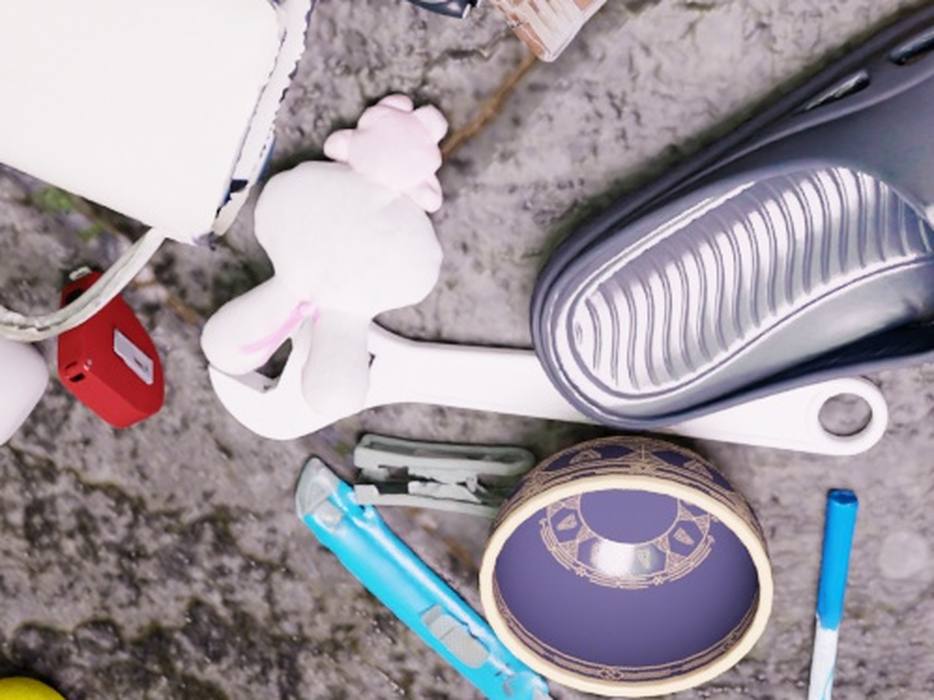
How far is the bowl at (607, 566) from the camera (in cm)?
68.5
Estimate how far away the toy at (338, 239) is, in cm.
66.2
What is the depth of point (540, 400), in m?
0.68
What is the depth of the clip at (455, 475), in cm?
71.3
